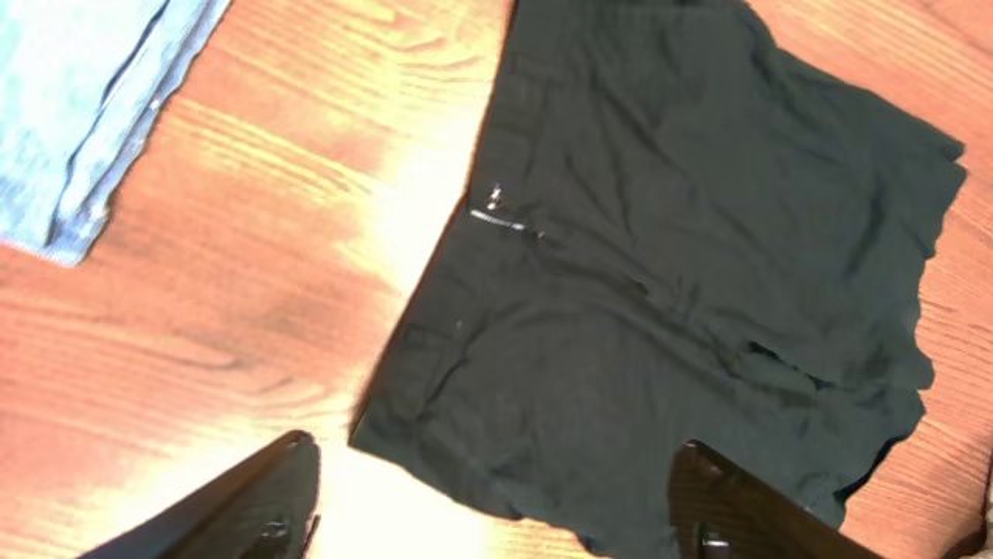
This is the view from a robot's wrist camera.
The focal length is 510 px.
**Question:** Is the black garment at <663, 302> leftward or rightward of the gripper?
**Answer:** right

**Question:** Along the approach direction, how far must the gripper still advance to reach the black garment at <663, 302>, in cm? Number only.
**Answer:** 32.4

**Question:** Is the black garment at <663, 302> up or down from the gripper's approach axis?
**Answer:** down

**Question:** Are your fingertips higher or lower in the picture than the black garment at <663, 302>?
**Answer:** lower

